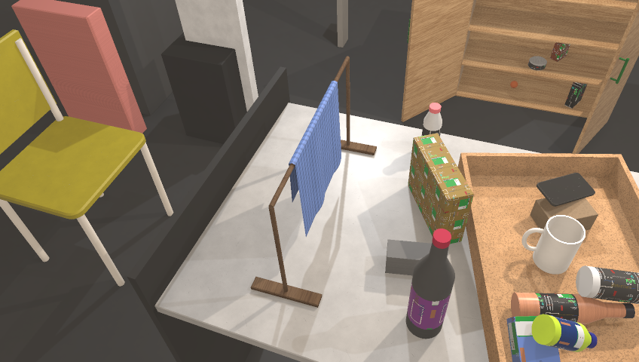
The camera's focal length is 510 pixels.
Estimate the distance from the camera to the box seen at (438,187).
Approximately 44 in.
How distant is the phone seen at (565,189) from the block seen at (405,256)?
They're about 17 in apart.
I want to know how far the point at (400,174) is from the box seen at (438,187).
10 in
